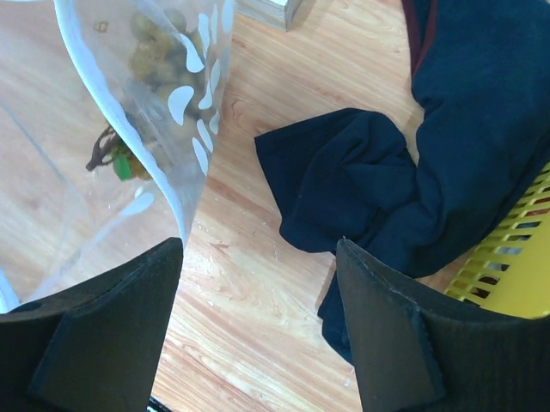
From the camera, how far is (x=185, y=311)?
418 mm

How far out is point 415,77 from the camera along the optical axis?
39.4 centimetres

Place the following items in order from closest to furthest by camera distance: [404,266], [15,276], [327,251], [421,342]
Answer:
[421,342], [404,266], [327,251], [15,276]

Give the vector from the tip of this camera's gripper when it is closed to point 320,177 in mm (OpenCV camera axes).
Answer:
(62, -50, 233)

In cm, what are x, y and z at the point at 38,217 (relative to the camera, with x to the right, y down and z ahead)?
(-31.6, 1.8, 44.5)

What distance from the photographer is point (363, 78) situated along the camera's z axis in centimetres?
42.4

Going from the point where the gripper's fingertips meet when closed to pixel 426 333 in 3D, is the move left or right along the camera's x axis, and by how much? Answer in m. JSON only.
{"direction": "right", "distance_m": 0.036}

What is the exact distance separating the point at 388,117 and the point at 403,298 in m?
0.377

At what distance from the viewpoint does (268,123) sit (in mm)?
430

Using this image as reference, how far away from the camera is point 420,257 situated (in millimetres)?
355

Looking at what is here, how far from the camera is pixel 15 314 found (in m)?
0.066

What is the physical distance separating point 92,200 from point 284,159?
0.260 meters

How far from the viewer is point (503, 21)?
0.350 m

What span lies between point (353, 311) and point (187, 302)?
34.0 centimetres

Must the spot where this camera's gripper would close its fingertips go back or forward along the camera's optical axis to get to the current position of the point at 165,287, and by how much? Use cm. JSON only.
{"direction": "back", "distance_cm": 2.3}

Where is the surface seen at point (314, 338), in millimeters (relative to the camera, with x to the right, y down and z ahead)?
(51, 163, 402)

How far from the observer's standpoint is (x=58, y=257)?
43.8 centimetres

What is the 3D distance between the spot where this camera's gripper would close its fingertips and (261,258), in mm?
271

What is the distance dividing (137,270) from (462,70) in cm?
38.2

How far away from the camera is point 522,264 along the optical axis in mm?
269

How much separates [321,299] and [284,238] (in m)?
0.092

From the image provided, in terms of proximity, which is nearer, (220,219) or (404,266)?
(404,266)

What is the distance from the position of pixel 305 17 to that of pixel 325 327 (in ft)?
1.274

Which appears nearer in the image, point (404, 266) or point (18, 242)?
point (404, 266)

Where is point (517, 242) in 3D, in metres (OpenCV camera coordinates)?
(0.222, 0.035, 0.299)

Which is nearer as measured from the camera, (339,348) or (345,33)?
(339,348)

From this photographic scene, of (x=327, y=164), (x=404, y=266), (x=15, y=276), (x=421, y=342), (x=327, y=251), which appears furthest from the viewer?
(x=15, y=276)
